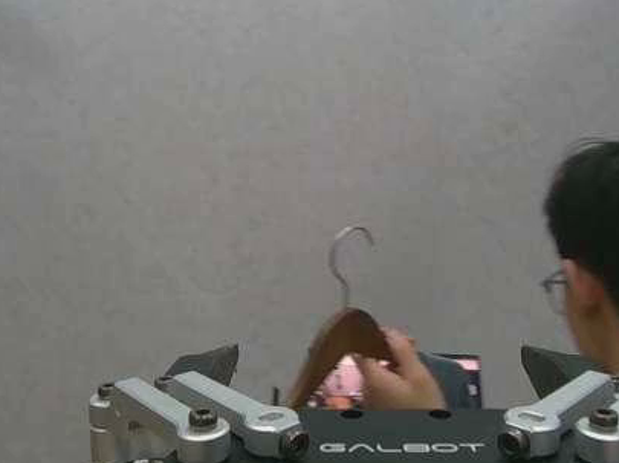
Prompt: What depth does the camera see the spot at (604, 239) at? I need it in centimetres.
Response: 51.1 centimetres

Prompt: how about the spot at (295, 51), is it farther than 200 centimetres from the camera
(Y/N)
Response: N

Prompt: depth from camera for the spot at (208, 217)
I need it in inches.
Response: 51.0 inches

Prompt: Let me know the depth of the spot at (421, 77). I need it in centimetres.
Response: 135.6 centimetres

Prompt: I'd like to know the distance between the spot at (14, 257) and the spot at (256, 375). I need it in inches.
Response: 21.5 inches

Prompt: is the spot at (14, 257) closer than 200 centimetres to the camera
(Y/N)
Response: Y

